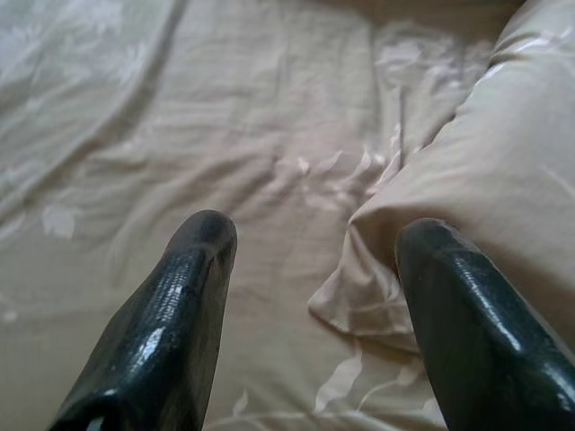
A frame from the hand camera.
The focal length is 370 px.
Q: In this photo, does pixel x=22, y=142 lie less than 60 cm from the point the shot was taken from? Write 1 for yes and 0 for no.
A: 1
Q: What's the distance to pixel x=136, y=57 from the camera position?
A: 42.5 cm.
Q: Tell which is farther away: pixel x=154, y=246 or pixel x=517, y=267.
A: Pixel x=154, y=246.
